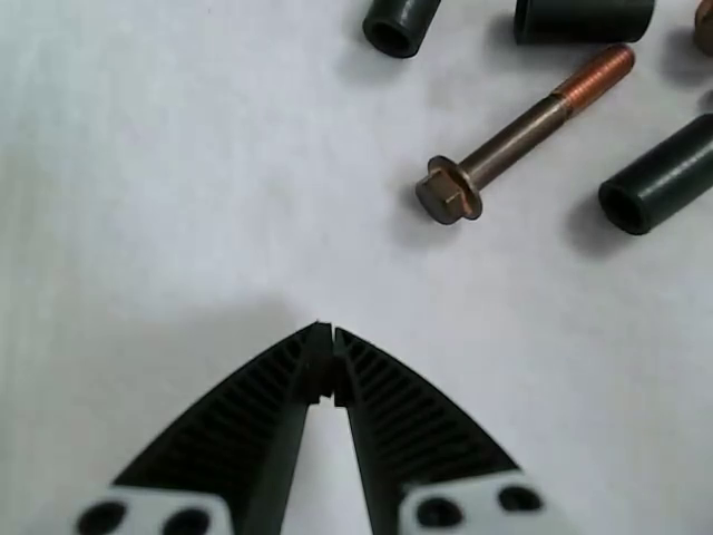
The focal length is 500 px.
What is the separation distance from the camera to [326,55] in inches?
6.95

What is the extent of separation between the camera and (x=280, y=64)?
176 millimetres

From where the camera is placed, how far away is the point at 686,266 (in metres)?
0.161

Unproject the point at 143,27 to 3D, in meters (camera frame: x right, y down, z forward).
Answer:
(-0.076, -0.085, 0.179)

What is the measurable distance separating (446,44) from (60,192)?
0.141m

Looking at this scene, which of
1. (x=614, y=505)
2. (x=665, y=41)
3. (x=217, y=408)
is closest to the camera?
(x=217, y=408)

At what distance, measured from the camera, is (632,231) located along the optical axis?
0.161 meters

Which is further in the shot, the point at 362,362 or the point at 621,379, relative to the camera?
the point at 621,379

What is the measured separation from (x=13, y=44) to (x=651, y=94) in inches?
8.78

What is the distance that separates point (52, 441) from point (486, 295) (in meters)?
0.142

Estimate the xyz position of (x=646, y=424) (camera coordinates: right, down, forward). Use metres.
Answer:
(0.088, 0.048, 0.153)

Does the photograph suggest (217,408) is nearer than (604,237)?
Yes

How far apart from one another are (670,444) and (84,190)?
203 mm

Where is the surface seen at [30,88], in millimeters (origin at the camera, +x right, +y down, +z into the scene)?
(-114, -62, 175)

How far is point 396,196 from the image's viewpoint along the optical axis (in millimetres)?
167

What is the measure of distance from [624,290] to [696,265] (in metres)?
0.025

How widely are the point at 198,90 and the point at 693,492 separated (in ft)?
0.666

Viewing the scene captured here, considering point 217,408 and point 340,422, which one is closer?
point 217,408

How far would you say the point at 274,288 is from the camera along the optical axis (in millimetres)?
162

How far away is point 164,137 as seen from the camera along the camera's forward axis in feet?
0.564

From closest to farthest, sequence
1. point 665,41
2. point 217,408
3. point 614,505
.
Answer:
1. point 217,408
2. point 614,505
3. point 665,41

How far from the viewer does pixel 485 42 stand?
176mm

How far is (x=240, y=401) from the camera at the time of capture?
3.99 inches
